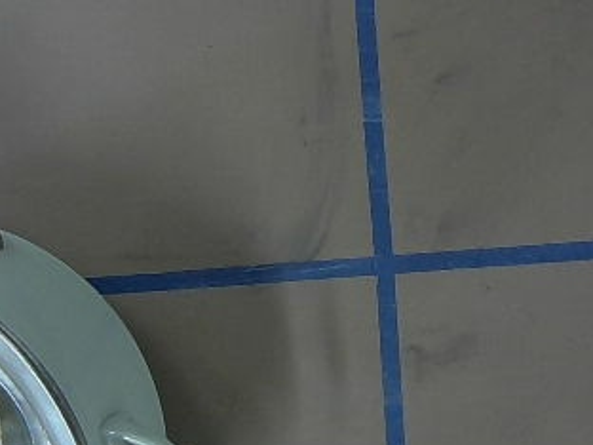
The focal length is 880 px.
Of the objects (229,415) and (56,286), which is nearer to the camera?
(56,286)

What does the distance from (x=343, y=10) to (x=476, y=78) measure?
0.077 metres

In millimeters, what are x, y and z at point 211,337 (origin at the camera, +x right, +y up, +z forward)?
(-45, -62, 470)

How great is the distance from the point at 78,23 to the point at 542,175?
0.834 ft

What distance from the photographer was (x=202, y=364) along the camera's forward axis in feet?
1.546

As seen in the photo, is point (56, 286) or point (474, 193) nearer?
point (56, 286)

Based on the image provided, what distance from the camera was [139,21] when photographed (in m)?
0.459

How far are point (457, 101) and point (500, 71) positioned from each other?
2.7 centimetres

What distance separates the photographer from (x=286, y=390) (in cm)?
47.0

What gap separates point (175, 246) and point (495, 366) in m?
0.180

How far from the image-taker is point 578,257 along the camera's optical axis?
0.456 m

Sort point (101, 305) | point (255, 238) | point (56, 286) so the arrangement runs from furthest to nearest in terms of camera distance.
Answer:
1. point (255, 238)
2. point (101, 305)
3. point (56, 286)

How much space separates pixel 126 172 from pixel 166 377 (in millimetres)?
112

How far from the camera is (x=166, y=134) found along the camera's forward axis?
0.463 metres

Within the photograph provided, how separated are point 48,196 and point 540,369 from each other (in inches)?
10.87

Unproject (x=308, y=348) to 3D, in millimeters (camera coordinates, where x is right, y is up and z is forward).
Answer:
(7, -67, 468)

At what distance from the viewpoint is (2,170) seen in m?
0.469

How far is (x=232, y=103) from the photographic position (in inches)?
18.10

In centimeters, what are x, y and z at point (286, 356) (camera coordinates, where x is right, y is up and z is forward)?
(-0.6, -7.2, 46.9)

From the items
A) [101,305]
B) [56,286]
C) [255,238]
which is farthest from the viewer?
[255,238]

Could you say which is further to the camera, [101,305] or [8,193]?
[8,193]

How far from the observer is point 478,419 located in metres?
0.465

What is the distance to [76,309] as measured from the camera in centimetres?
40.1
